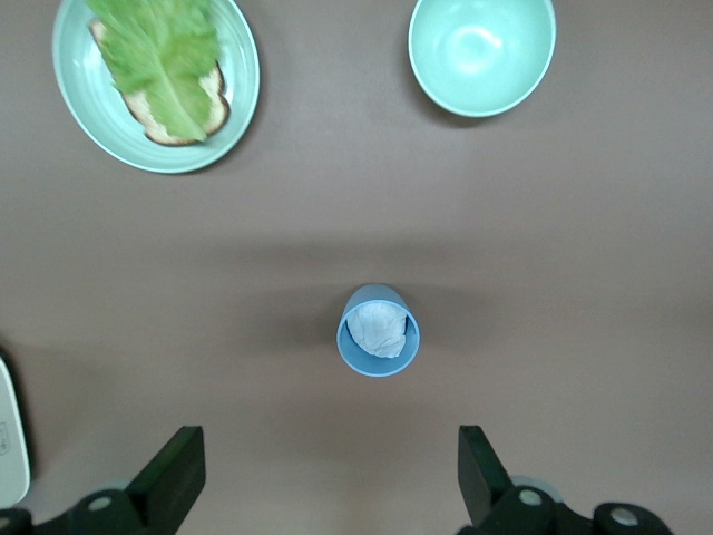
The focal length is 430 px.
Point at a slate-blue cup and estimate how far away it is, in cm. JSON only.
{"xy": [379, 331], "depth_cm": 46.0}
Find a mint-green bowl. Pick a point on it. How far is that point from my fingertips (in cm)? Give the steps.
Where the fingertips would meet: pixel (332, 435), depth ≈ 16.4 cm
Mint-green bowl: pixel (482, 50), depth ≈ 43.4 cm
Forward = object depth − fingertip depth = 43.4 − 16.4 = 27.0 cm
Right of the fingertips ≈ 13.5 cm
Down from the fingertips ≈ -28.7 cm
Distance = √(forward² + right² + down²) = √(27.0² + 13.5² + (-28.7)²) = 41.7 cm
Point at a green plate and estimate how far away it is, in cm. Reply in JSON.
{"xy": [80, 118], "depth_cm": 43.5}
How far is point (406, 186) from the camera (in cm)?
47.8
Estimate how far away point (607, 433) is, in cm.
55.8
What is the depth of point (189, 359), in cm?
52.6
